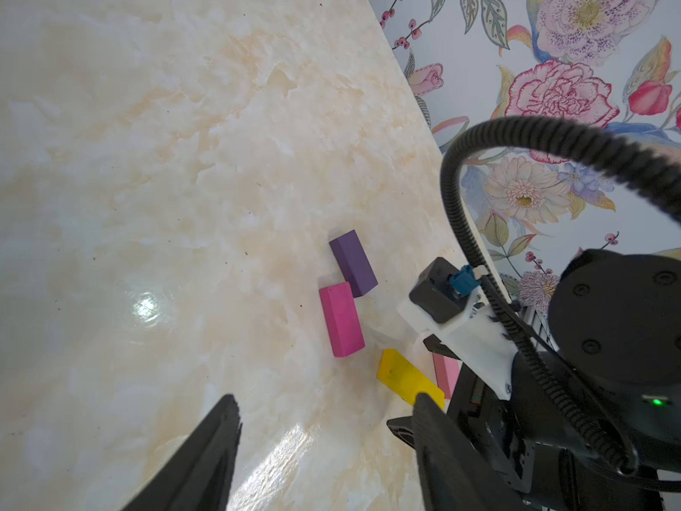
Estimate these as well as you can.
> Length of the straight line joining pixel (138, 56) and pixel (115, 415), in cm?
24.1
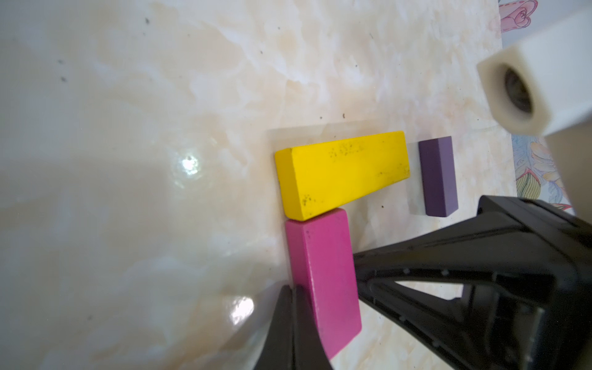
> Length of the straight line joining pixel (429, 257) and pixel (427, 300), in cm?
3.4
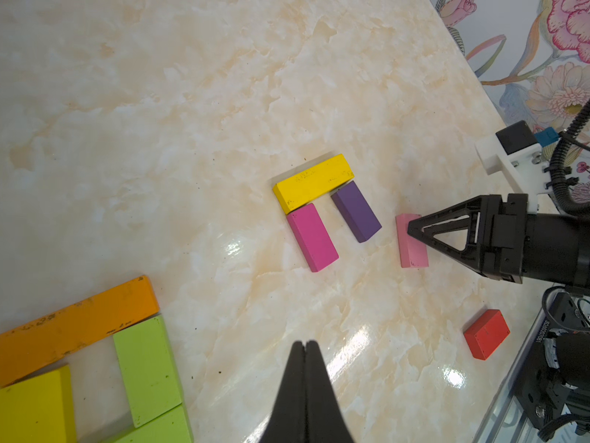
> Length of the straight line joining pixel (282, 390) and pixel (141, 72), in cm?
28.3
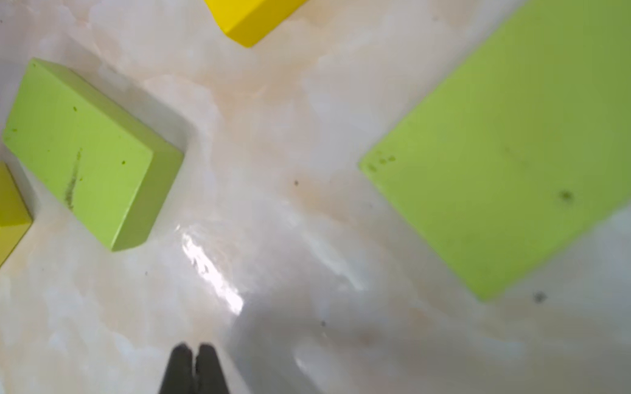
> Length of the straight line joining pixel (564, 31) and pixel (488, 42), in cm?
1.0
